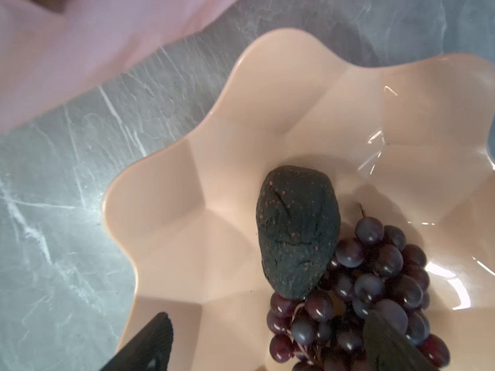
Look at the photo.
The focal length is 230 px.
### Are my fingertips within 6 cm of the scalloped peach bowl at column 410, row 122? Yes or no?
No.

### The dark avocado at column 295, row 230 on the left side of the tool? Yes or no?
No.

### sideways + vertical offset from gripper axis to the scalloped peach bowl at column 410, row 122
8.2 cm right and 6.4 cm up.

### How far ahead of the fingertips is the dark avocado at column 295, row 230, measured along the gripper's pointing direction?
4.2 cm.

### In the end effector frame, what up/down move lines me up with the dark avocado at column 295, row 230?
1.5 cm up.

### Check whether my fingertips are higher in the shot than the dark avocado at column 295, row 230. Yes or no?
No.

